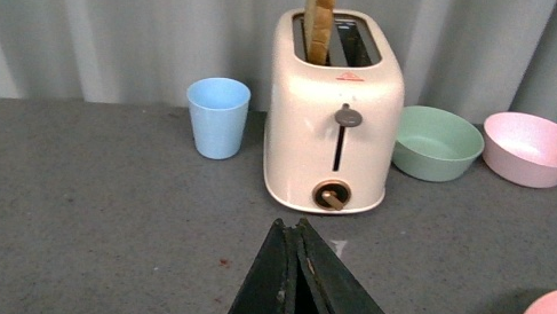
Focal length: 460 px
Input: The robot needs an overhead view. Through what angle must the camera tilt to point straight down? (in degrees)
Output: 54°
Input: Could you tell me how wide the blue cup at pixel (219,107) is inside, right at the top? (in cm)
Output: 7.6 cm
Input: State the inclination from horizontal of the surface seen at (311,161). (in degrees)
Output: 89°
